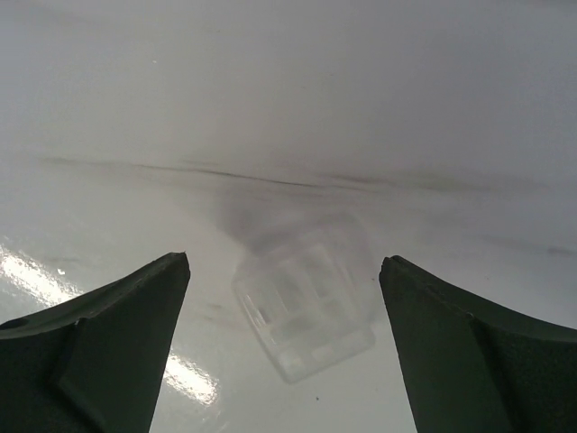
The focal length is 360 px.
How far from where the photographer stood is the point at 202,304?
0.184 metres

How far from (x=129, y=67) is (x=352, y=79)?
4.02 inches

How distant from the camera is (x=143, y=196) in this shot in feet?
0.564

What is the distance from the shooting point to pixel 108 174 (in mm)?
169

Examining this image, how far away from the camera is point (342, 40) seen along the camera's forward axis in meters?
0.158

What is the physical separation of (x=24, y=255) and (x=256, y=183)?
0.123m

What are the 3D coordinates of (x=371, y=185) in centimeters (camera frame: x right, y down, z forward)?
(3.9, -1.6, 17.3)

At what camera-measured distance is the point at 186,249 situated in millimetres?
178

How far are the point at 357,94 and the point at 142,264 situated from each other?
0.440 ft

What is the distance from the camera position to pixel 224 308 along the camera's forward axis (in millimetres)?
185

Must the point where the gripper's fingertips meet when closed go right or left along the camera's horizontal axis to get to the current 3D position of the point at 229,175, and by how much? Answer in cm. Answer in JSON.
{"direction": "left", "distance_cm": 2.4}

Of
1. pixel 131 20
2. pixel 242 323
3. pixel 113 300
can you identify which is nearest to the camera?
pixel 113 300

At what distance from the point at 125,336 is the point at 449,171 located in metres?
0.154

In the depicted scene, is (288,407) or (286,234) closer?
(286,234)

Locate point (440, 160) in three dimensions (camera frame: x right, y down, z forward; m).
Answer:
(0.072, -0.028, 0.170)

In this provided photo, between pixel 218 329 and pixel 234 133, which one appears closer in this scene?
pixel 234 133

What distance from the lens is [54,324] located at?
0.073m

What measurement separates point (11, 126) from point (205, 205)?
0.097m

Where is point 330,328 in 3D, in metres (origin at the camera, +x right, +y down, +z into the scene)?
(0.021, 0.059, 0.189)

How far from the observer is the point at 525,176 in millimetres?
173

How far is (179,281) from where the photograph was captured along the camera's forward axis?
139 millimetres

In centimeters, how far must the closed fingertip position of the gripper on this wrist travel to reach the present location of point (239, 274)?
4.0

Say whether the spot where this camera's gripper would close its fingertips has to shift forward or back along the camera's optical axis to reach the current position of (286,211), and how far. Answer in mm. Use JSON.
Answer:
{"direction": "forward", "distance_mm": 26}

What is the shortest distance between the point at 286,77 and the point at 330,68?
2.1 centimetres

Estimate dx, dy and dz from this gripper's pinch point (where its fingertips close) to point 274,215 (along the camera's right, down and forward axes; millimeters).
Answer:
(-3, -20, 26)

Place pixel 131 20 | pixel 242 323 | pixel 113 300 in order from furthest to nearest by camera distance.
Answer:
1. pixel 242 323
2. pixel 131 20
3. pixel 113 300

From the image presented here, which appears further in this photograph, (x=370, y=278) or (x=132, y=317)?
(x=370, y=278)
